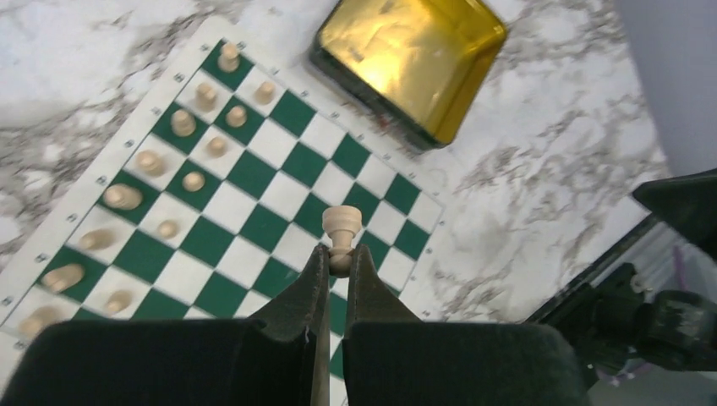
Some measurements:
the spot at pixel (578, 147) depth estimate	53 centimetres.
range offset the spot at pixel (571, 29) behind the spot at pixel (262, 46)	17 centimetres.
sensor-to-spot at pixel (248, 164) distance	35 centimetres.
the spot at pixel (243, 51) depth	35 centimetres.
